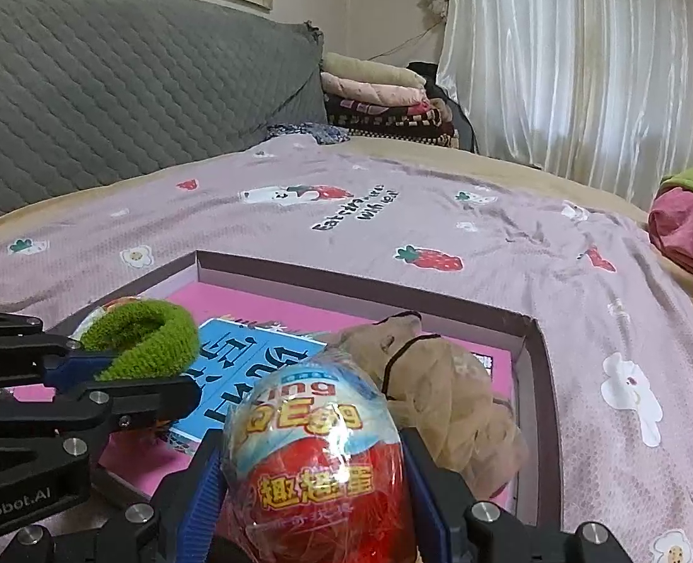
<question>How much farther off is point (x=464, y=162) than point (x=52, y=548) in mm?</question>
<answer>1154</answer>
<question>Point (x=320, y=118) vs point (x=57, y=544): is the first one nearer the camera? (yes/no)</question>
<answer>no</answer>
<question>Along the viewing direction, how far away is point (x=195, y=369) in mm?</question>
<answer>229</answer>
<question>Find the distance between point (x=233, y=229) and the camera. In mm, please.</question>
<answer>464</answer>
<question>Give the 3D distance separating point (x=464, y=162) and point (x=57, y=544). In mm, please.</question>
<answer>1319</answer>
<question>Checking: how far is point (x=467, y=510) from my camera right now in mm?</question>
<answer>71</answer>
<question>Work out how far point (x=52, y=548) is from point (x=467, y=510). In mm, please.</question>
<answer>93</answer>
